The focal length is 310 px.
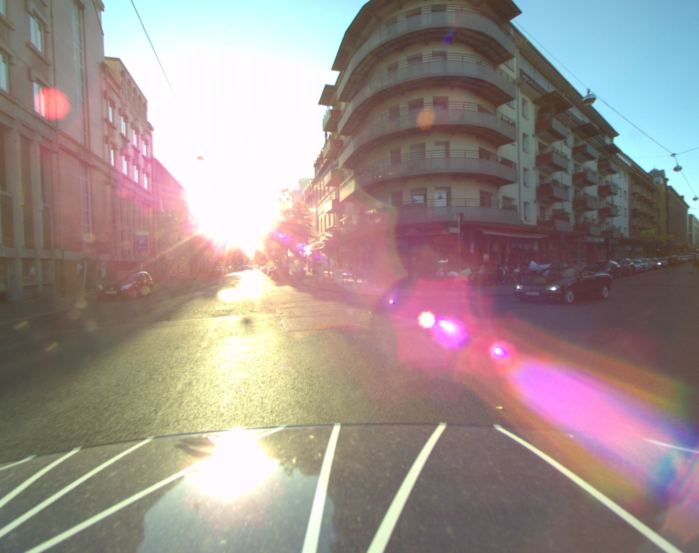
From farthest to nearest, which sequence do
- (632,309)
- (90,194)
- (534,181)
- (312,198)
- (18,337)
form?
(312,198) > (534,181) > (90,194) > (632,309) > (18,337)

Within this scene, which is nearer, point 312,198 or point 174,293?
point 174,293

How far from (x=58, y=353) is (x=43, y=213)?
48.4 ft

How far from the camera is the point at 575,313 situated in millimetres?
10220

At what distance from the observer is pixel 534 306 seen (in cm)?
1176

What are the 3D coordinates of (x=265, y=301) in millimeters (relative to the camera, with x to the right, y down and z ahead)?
(-3919, 1140, 14221)

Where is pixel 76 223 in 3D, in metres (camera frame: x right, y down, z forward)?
(-16.64, -3.24, 18.17)

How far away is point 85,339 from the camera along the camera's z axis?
7239mm

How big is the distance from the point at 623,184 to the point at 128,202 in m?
66.5

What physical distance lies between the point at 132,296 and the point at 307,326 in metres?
13.1

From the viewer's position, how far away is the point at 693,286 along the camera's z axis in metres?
18.9

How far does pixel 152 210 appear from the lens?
31.8m

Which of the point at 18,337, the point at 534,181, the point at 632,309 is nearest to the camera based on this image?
the point at 18,337

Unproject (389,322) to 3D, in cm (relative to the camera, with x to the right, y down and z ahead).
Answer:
(106, 126, 871)

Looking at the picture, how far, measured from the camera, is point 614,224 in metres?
44.8

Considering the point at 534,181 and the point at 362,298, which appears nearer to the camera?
the point at 362,298

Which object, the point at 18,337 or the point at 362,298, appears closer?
the point at 18,337

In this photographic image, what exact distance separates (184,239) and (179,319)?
4144 cm

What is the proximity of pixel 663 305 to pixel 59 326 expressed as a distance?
2053cm

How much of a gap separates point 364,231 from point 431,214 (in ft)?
16.1

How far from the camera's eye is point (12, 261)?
13.5 meters

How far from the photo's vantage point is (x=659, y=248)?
7073 cm

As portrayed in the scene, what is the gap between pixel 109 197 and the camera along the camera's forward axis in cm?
2235
